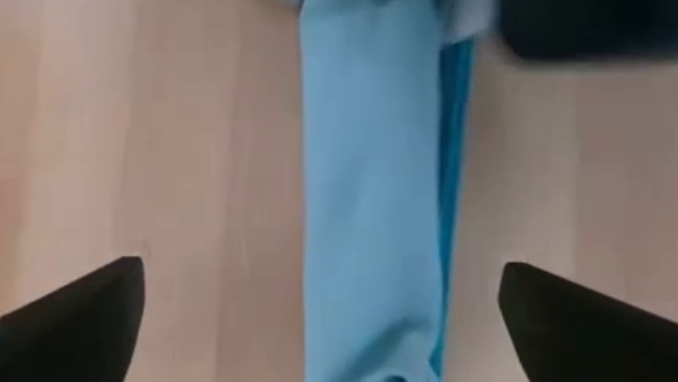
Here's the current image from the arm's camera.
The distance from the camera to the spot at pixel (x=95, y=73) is 22.9 cm.
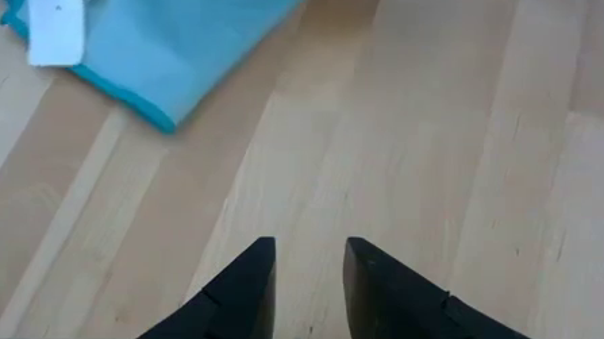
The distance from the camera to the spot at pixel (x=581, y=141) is 29.4 cm.
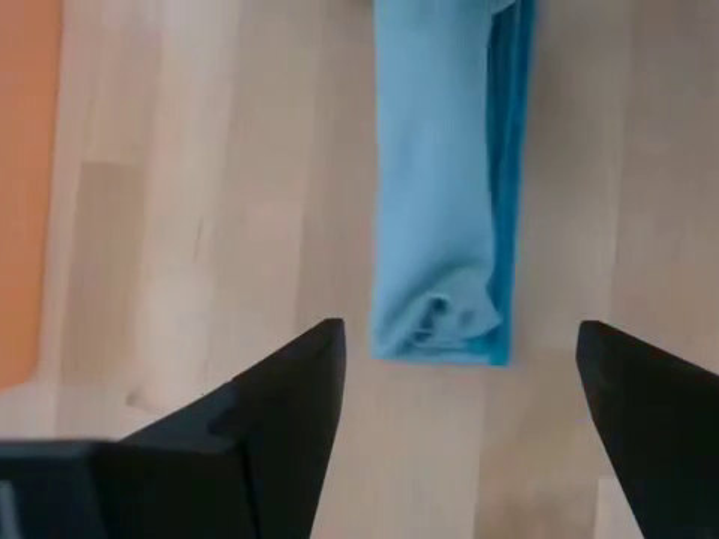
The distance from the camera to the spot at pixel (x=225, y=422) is 6.4 cm.
